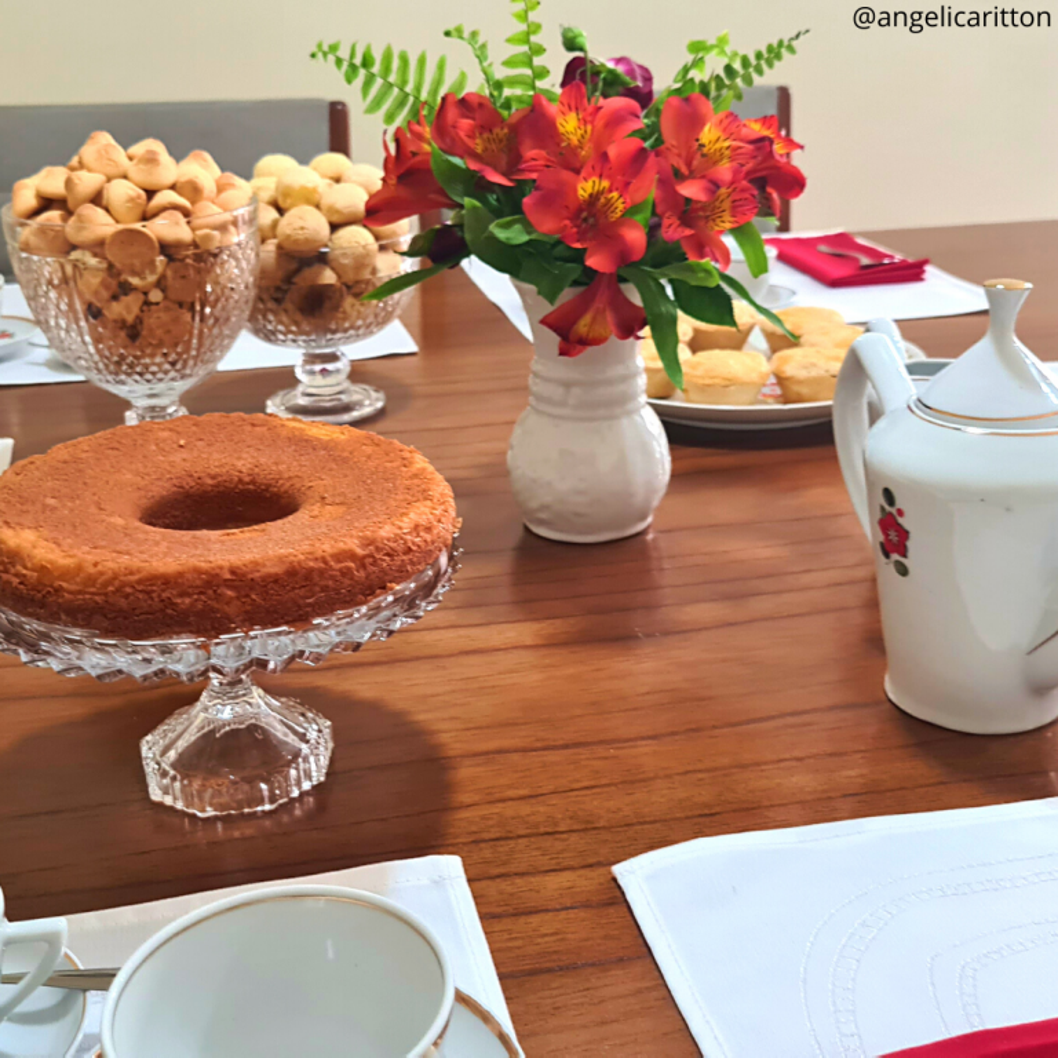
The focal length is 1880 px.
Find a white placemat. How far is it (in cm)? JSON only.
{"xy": [806, 289], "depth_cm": 176.2}
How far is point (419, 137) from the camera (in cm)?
120.3
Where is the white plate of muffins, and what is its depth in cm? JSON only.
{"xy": [755, 371], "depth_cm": 139.9}
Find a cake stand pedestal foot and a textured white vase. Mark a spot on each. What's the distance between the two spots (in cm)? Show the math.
Cake stand pedestal foot: pixel (236, 751), depth ≈ 103.7 cm
Textured white vase: pixel (587, 440), depth ≈ 123.3 cm
Difference across the image ≈ 26.9 cm
Depth difference = 123.3 - 103.7 = 19.6 cm
Total distance = √(difference across the image² + depth difference²) = √(26.9² + 19.6²) = 33.3 cm
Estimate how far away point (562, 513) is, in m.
1.247
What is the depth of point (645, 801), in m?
1.008
